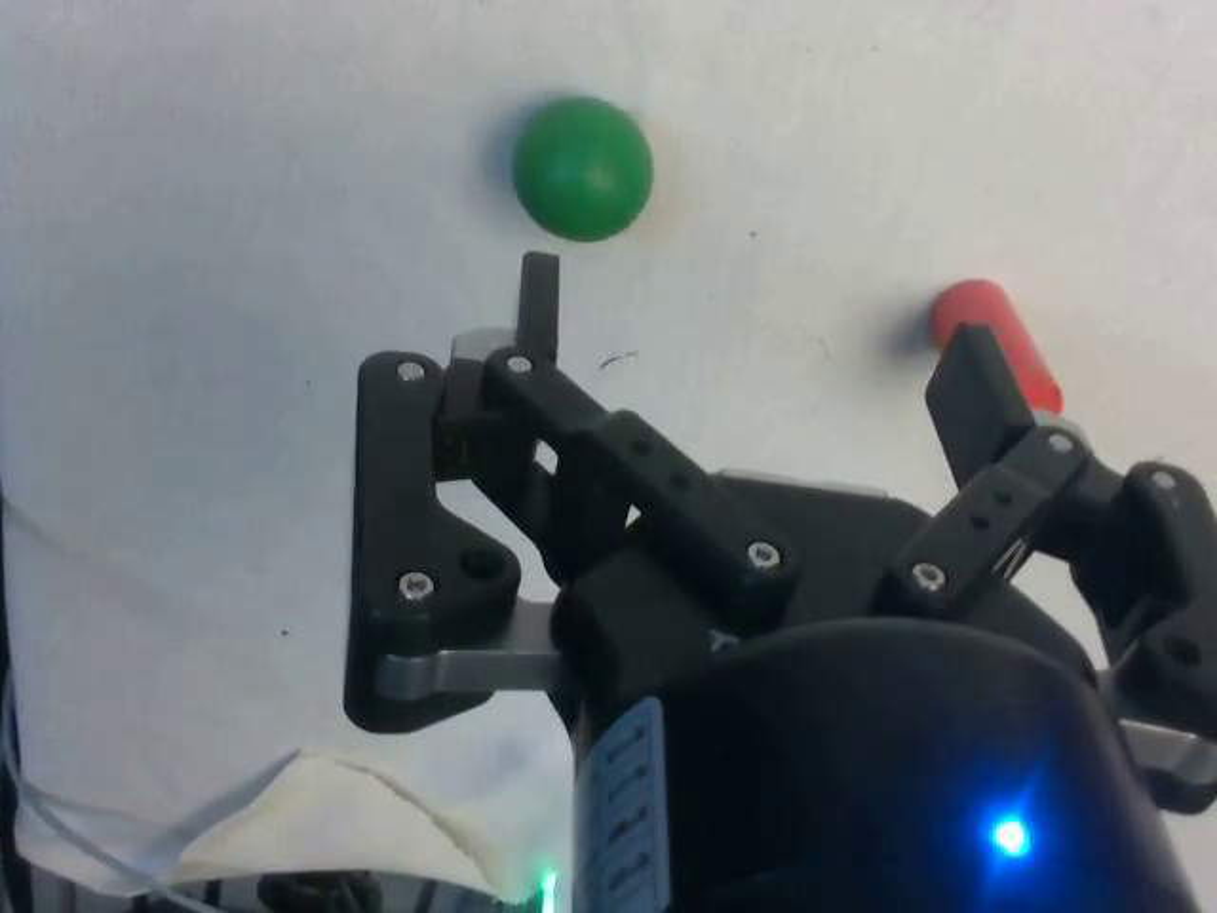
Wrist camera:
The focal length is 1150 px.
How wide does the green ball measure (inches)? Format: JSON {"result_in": 1.7}
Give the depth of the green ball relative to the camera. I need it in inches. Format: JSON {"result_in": 13.7}
